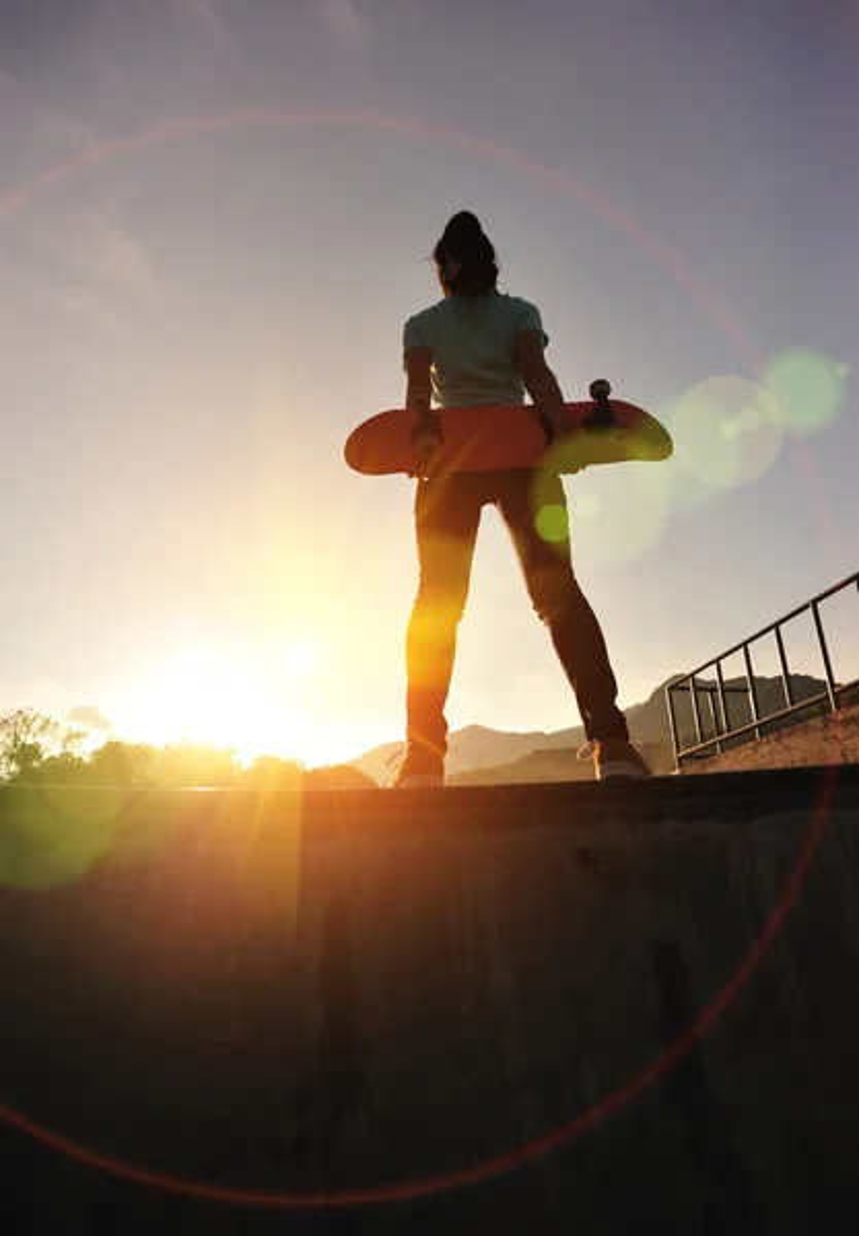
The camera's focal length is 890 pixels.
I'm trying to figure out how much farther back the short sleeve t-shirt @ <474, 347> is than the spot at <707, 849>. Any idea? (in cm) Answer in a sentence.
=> The depth of the short sleeve t-shirt @ <474, 347> minus the depth of the spot at <707, 849> comes out to 95 cm.
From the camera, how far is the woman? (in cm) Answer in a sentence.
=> The camera sees the woman at a depth of 218 cm.
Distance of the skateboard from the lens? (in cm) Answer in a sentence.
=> The estimated depth of the skateboard from the camera is 220 cm.
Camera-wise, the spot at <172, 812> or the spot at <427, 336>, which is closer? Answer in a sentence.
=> Between the spot at <427, 336> and the spot at <172, 812>, the nearer to the camera turns out to be the spot at <172, 812>.
